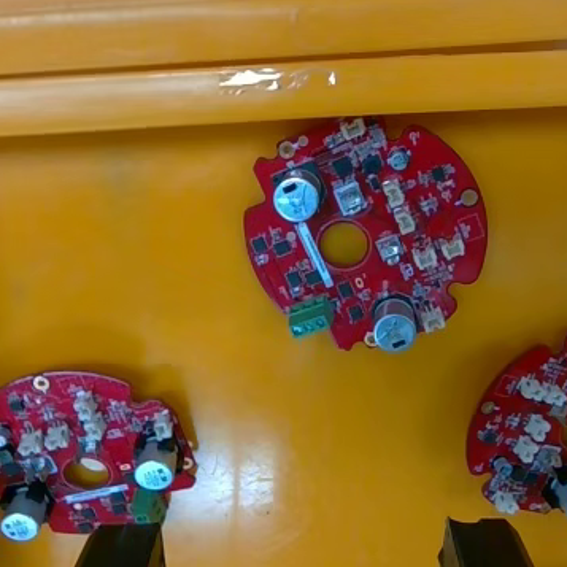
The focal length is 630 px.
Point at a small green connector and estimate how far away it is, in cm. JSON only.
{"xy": [308, 316], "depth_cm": 23.9}
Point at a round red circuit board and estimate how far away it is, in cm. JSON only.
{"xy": [420, 218], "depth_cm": 23.3}
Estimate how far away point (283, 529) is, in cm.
28.8
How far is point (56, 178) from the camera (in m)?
0.235
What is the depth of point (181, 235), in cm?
24.4
